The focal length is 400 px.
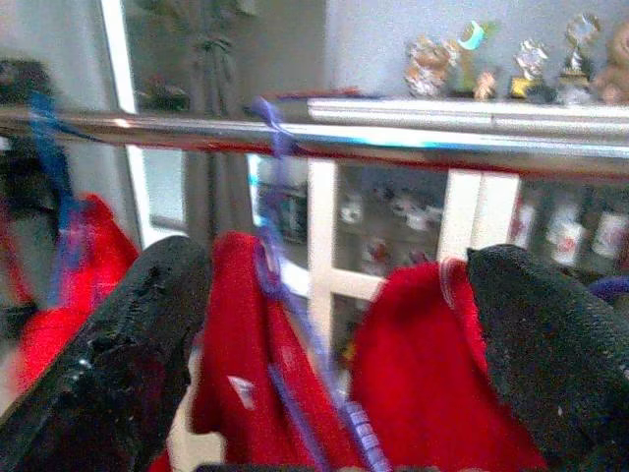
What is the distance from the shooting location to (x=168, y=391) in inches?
2.93

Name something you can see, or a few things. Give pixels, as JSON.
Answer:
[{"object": "purple hanger", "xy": [270, 272]}]

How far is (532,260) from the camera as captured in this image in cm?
8.8

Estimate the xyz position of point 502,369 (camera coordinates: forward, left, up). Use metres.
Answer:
(0.086, -0.041, -0.031)

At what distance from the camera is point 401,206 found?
0.903m

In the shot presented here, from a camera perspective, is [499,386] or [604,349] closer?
[604,349]

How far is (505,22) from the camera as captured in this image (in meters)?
0.923

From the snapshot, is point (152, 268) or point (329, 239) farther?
point (329, 239)

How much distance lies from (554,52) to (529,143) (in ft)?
3.075

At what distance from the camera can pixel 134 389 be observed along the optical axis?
64 millimetres

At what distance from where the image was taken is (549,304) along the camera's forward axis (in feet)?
0.237

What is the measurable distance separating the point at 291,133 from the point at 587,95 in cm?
94.9

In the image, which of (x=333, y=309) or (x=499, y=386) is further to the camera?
(x=333, y=309)

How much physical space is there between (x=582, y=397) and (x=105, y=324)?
0.255 ft

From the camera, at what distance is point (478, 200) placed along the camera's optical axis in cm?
78.8

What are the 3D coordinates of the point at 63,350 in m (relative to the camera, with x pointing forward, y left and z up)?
(0.062, 0.039, -0.019)

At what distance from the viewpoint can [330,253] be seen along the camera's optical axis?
0.951 m

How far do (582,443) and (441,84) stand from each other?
108.3 centimetres
